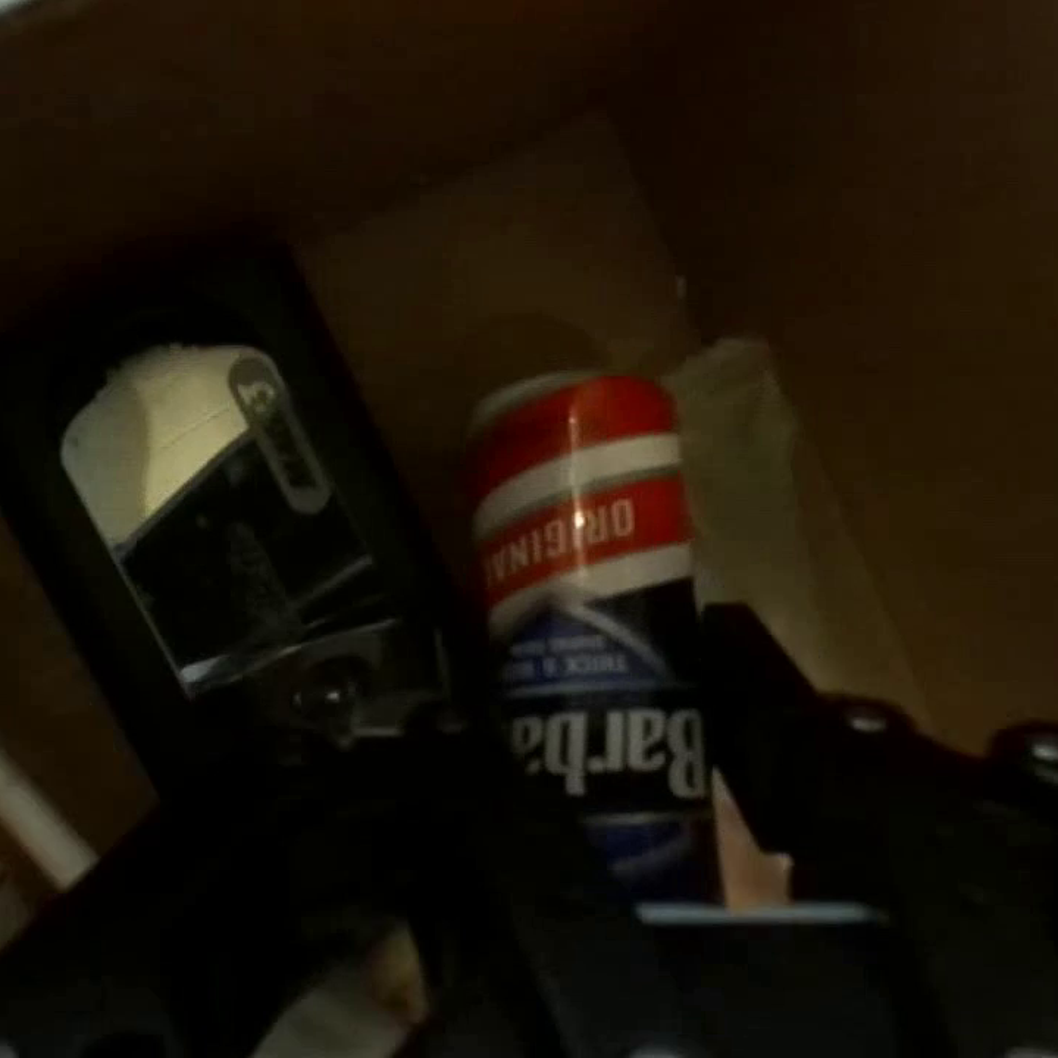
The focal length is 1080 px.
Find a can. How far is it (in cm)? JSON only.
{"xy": [581, 512], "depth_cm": 14.9}
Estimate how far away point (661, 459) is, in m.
0.153
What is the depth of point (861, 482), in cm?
17.6
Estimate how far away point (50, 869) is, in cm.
17.0
